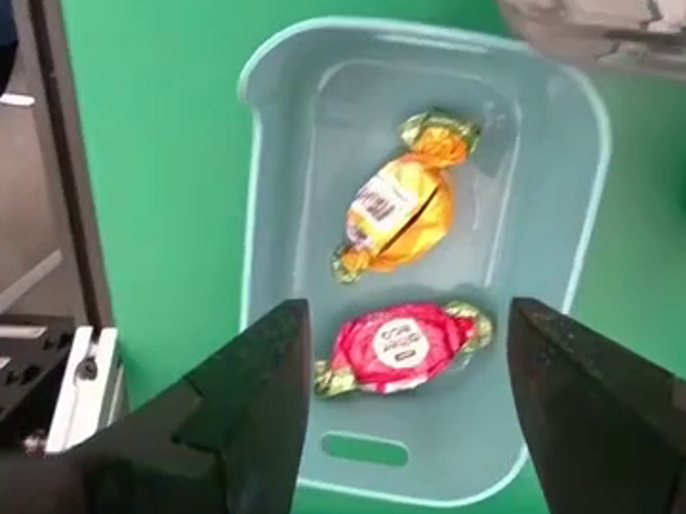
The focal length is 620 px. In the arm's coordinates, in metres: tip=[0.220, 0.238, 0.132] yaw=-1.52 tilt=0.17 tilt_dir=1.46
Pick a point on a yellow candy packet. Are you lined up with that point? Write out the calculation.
Yellow candy packet: pixel (401, 212)
Going straight down, the gripper lands at: (442, 164)
Gap right in the picture ≈ -0.014 m
Gap up in the picture ≈ -0.017 m
Picture right, in the arm's axes = (cos(yaw), sin(yaw)) = (cos(-1.52), sin(-1.52)) = (0.051, -0.999)
Picture up, in the arm's axes = (-sin(yaw), cos(yaw)) = (0.999, 0.051)
Move = gap right * picture right + gap up * picture up = -0.014 * (0.051, -0.999) + (-0.017) * (0.999, 0.051) = (-0.018, 0.013) m
New position = tip + move = (0.220, 0.238) + (-0.018, 0.013) = (0.202, 0.251) m
Distance to move = sqrt((-0.018)^2 + 0.013^2) = 0.022 m
Lined up (within 0.02 m)? 0.022 >= 0.02, so no
